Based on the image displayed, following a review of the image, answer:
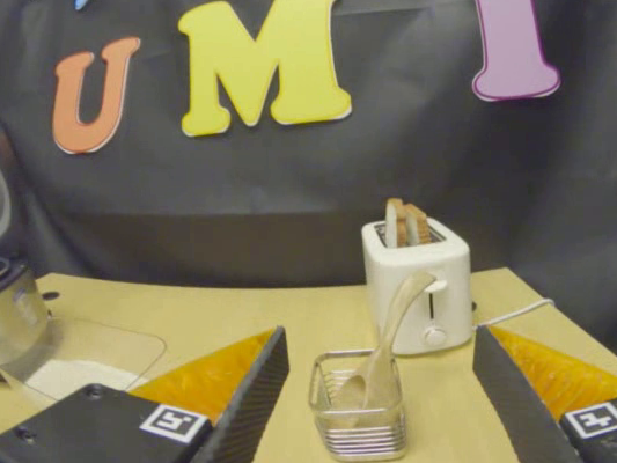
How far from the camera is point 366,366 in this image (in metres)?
0.310

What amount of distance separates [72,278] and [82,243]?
14.8 cm

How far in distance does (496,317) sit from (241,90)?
620mm

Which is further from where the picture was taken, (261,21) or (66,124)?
(66,124)

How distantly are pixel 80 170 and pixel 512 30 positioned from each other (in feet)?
3.276

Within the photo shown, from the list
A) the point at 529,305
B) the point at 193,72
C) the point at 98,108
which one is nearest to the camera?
the point at 529,305

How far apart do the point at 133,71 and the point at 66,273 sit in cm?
67.0

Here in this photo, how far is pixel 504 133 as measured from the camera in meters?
0.548

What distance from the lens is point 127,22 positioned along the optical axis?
73.2 centimetres

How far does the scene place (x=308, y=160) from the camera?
0.655 metres

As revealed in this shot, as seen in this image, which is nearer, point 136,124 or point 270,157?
point 270,157

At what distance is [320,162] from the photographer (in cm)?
65.0

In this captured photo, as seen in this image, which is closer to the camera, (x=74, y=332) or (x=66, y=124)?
(x=74, y=332)

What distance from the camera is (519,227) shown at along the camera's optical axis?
24.37 inches

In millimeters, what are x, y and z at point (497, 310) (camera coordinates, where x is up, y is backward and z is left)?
(-143, -515, -278)

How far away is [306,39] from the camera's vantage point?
1.977ft

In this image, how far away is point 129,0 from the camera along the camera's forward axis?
72.1 cm

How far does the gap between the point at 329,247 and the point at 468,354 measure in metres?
0.352

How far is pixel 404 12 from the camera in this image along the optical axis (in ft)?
1.751

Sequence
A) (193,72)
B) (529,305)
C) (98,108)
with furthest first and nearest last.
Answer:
(98,108) > (193,72) > (529,305)

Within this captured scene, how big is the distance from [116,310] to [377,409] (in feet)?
2.058

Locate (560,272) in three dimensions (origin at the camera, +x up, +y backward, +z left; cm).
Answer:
(-9.9, -59.3, -46.1)

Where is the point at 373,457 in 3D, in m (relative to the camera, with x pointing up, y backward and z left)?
(-0.228, -0.274, -0.045)
